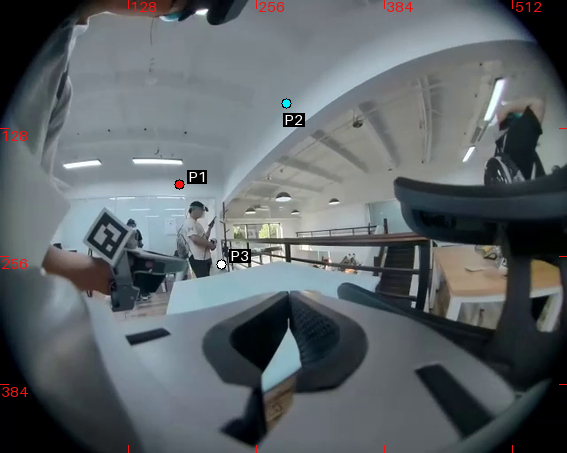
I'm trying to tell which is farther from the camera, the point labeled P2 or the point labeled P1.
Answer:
The point labeled P1
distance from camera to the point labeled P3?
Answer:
405 centimeters
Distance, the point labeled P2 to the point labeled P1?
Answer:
365 centimeters
